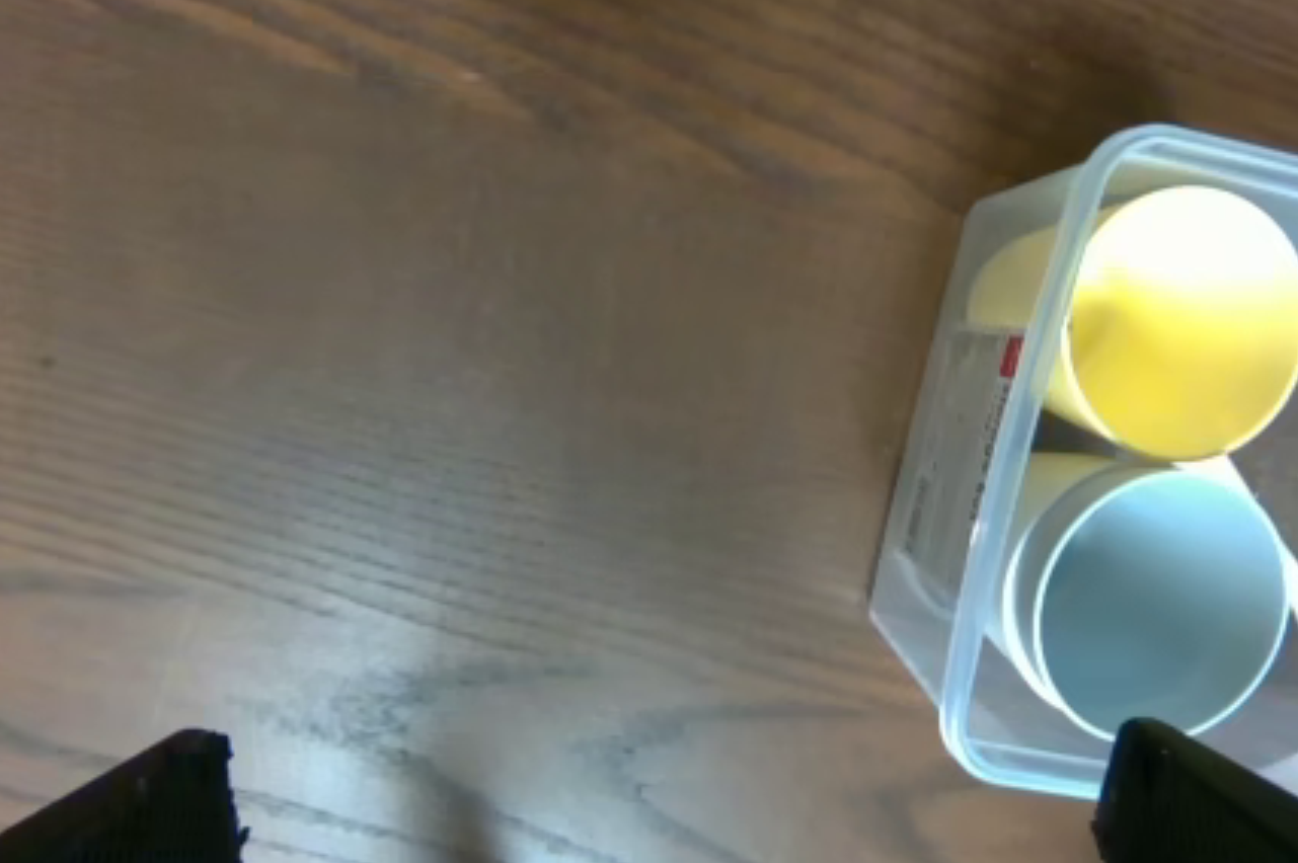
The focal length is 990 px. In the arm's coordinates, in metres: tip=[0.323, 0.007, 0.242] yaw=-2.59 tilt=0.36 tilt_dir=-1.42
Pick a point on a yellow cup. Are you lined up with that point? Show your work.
Yellow cup: at (1184, 344)
Going straight down, the gripper lands at: (537, 434)
Gap right in the image ≈ 0.201 m
Gap up in the image ≈ 0.035 m
Image right, in the arm's axes = (cos(yaw), sin(yaw)) = (cos(-2.59), sin(-2.59)) = (-0.852, -0.524)
Image up, in the arm's axes = (-sin(yaw), cos(yaw)) = (0.524, -0.852)
Move = gap right * image right + gap up * image up = 0.201 * (-0.852, -0.524) + 0.035 * (0.524, -0.852) = (-0.153, -0.135) m
Goal = tip + move = (0.323, 0.007) + (-0.153, -0.135) = (0.170, -0.128) m
Length of the move = sqrt((-0.153)^2 + (-0.135)^2) = 0.204 m
Lined up (within 0.02 m)? 0.204 >= 0.02, so no
